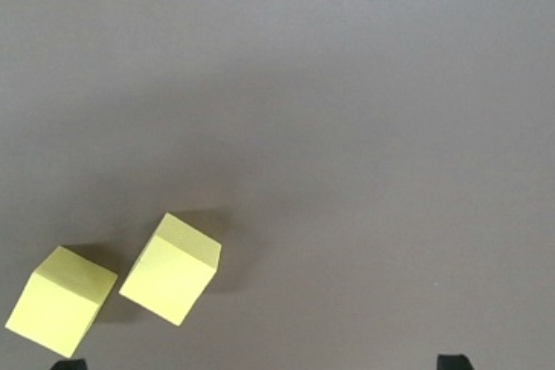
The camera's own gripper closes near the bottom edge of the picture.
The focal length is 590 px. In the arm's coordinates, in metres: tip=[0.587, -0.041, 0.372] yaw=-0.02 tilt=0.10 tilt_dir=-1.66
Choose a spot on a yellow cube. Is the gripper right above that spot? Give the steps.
Yellow cube: at (66, 291)
Going straight down, the gripper lands at: (288, 128)
Error right in the image ~ -0.191 m
Error up in the image ~ -0.127 m
Image right, in the arm's axes = (cos(yaw), sin(yaw)) = (cos(-0.02), sin(-0.02)) = (1.000, -0.020)
Image up, in the arm's axes = (-sin(yaw), cos(yaw)) = (0.020, 1.000)
Move = error right * image right + error up * image up = -0.191 * (1.000, -0.020) + (-0.127) * (0.020, 1.000) = (-0.194, -0.123) m
Goal = tip + move = (0.587, -0.041) + (-0.194, -0.123) = (0.393, -0.164) m
Length of the move = sqrt((-0.194)**2 + (-0.123)**2) = 0.230 m
Lined up (within 0.02 m)? 0.230 >= 0.02, so no
